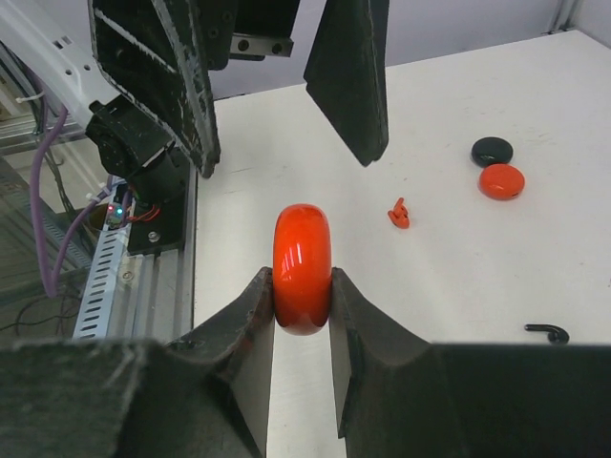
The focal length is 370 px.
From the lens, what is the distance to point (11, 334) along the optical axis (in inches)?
28.74

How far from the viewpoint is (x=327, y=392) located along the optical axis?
0.319 meters

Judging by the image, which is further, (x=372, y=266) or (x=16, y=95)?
(x=16, y=95)

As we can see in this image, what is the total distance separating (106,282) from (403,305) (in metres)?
0.335

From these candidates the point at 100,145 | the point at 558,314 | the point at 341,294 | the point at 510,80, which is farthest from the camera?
the point at 510,80

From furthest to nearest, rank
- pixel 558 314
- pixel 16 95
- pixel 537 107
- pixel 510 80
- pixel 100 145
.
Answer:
pixel 16 95
pixel 510 80
pixel 537 107
pixel 100 145
pixel 558 314

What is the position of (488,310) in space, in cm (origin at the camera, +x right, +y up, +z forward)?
(17.2, -7.5, 34.9)

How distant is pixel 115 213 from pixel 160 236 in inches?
3.73

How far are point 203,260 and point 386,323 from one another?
1.207 feet

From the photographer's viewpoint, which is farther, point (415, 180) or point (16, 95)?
point (16, 95)

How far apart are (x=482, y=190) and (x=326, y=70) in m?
0.326

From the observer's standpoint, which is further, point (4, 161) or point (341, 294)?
point (4, 161)

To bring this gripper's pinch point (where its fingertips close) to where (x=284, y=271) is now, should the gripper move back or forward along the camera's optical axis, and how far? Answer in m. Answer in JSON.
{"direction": "back", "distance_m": 0.029}

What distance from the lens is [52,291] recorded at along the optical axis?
40.1cm

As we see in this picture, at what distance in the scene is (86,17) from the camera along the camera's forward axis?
0.591 m

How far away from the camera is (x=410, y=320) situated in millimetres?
352

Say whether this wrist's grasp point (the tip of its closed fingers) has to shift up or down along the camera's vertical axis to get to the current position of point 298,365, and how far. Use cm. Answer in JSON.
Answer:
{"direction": "down", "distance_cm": 10.5}

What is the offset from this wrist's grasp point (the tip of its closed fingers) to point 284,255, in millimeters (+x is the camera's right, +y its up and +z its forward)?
(-6, 10, -27)

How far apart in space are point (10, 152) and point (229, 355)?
2.779 feet

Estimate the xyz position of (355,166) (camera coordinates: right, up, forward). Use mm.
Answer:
(66, 88, 501)

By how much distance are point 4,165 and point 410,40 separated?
0.820 m

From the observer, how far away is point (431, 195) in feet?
1.484

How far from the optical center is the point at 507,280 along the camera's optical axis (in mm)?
367

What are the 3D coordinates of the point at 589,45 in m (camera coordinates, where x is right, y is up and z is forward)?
(0.482, 0.318, 0.628)

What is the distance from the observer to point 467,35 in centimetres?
72.3

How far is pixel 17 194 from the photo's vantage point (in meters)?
0.765

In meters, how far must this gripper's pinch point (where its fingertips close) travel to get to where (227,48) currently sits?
0.118
